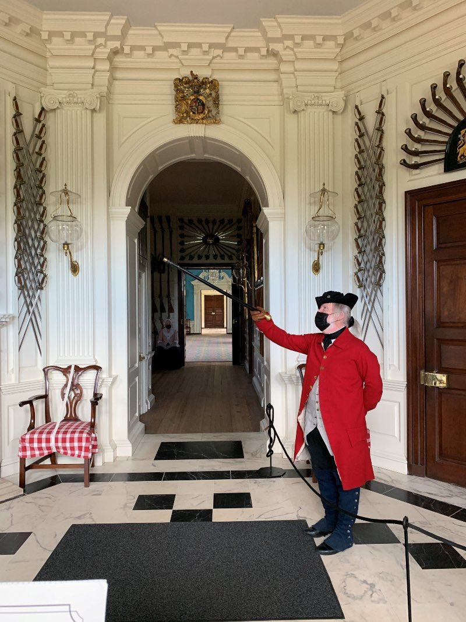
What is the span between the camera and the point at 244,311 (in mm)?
10031

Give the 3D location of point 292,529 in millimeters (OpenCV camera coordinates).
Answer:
(386, 1426, 2662)

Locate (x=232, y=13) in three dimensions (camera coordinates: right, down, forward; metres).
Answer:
(-0.01, -2.73, 3.74)

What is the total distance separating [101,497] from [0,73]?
12.4ft

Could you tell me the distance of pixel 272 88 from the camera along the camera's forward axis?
4.21 metres

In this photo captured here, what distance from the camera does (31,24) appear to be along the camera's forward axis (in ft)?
12.2

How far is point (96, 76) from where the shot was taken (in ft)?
13.1

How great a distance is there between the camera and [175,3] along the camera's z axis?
3.62 meters

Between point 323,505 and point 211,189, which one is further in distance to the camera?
point 211,189

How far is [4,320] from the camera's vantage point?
3.58 m

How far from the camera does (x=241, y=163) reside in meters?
4.58

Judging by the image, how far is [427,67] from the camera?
11.7 ft

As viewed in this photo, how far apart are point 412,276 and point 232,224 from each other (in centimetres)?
740

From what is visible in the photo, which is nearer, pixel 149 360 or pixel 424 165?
pixel 424 165

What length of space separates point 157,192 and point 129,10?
567 cm

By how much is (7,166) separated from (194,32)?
2.18 metres

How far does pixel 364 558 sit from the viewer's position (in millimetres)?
2361

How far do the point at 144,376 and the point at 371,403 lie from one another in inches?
162

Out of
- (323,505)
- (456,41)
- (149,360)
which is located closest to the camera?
(323,505)

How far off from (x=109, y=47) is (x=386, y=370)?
4.06 meters

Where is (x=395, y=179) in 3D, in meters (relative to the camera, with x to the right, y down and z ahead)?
(1.50, -1.22, 3.78)

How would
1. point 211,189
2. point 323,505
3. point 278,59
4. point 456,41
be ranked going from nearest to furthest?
point 323,505 → point 456,41 → point 278,59 → point 211,189
